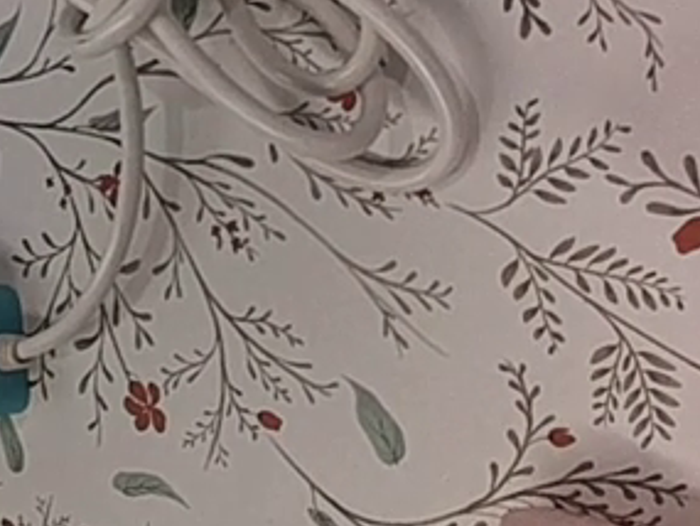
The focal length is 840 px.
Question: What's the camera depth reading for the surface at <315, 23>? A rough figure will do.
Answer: Roughly 235 millimeters from the viewpoint.

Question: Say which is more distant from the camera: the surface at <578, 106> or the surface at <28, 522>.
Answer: My answer is the surface at <28, 522>.

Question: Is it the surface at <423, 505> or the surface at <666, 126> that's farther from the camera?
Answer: The farther one is the surface at <423, 505>.

